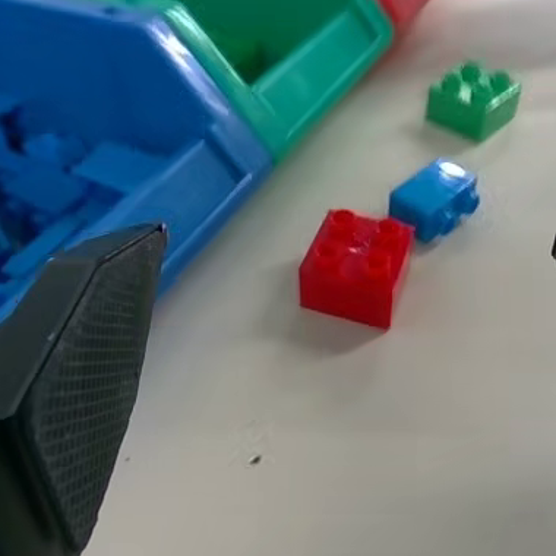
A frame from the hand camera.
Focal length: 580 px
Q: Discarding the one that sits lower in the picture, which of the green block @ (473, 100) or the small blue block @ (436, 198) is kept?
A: the green block
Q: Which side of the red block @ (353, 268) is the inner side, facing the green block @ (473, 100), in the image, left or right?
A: right
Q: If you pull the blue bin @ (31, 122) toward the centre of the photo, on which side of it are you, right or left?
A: right
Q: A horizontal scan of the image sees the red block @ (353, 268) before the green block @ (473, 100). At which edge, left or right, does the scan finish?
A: right
